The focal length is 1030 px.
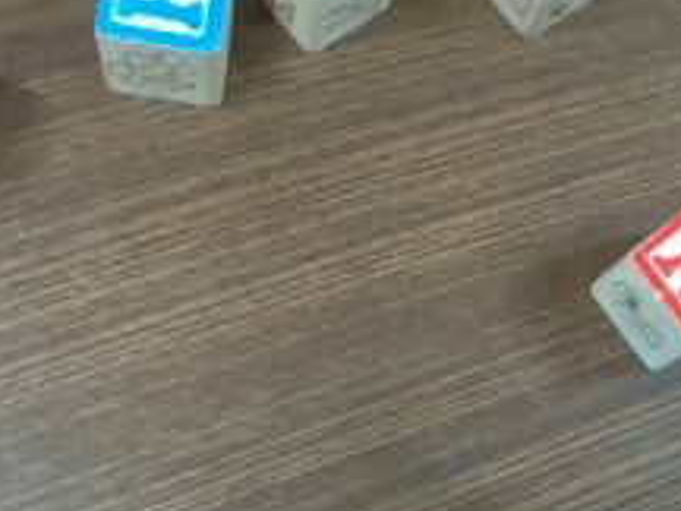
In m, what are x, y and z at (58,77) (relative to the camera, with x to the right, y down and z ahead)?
(-0.072, -0.046, 0.279)

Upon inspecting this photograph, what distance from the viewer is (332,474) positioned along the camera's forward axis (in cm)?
25.3

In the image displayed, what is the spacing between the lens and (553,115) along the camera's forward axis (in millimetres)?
291

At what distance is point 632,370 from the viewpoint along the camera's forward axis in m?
0.27

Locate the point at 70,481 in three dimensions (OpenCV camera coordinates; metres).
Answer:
(-0.063, 0.054, 0.248)

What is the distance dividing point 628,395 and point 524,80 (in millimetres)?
95

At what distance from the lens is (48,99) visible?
0.28 m

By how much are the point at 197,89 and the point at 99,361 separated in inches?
2.89

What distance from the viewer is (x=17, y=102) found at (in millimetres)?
276

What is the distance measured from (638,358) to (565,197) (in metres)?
0.05

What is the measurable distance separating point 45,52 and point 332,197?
0.08m

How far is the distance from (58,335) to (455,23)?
0.456 feet

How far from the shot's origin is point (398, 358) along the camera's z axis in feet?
0.87

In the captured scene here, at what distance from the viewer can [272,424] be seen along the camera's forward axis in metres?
0.26

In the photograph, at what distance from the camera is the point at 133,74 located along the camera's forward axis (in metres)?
0.27

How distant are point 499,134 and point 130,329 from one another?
11.3 cm

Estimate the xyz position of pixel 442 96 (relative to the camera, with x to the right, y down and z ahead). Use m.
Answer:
(0.029, -0.044, 0.289)

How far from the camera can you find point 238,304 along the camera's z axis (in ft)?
0.87
